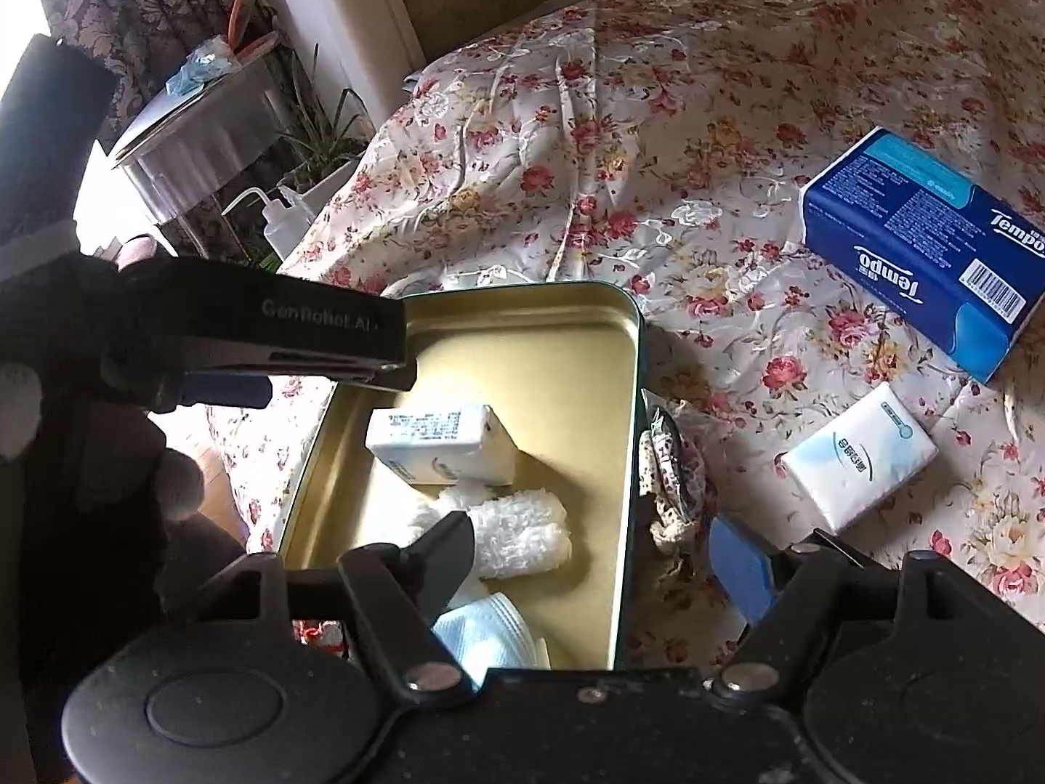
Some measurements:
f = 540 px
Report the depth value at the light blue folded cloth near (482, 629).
Close to 22.9 cm.

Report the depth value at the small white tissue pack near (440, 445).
Close to 26.9 cm.

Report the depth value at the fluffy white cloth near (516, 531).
Close to 26.9 cm.

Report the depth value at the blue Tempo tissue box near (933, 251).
Close to 24.6 cm.

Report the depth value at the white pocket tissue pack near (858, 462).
Close to 24.8 cm.

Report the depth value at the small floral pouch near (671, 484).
Close to 24.6 cm.

